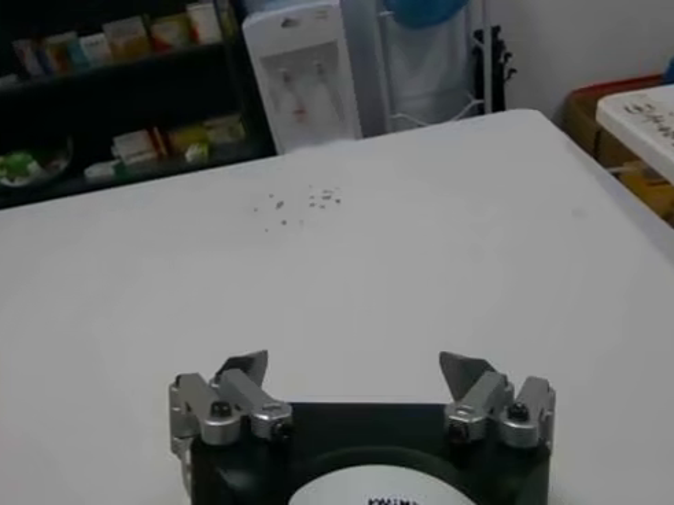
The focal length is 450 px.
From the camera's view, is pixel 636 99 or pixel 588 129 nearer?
pixel 636 99

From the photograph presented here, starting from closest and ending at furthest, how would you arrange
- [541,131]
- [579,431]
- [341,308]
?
[579,431]
[341,308]
[541,131]

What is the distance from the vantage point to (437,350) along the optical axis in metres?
0.302

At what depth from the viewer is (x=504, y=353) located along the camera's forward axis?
11.38 inches

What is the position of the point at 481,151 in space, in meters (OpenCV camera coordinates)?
(0.168, -0.118, 0.526)

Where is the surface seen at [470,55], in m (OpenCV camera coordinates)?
(0.509, -0.752, 1.717)

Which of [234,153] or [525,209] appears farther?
[234,153]

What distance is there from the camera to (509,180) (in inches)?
18.11

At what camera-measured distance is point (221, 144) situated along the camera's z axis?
5.717 feet

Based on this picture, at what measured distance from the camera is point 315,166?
1.917ft

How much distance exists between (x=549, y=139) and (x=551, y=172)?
0.080 m

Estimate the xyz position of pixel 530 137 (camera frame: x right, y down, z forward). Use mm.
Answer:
(227, -134, 527)

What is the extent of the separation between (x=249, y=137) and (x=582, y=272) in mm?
1562

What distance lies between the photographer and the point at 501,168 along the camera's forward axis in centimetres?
48.5

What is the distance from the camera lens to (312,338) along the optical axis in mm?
334

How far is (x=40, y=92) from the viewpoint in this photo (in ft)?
5.745

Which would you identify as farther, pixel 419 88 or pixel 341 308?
pixel 419 88

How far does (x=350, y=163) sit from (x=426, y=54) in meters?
1.355

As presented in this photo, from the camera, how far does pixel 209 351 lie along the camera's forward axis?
13.51 inches

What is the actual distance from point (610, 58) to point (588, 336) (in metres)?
1.884

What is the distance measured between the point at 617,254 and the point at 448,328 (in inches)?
5.75

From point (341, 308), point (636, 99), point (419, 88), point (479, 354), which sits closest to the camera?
point (479, 354)

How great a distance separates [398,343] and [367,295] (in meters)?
0.059
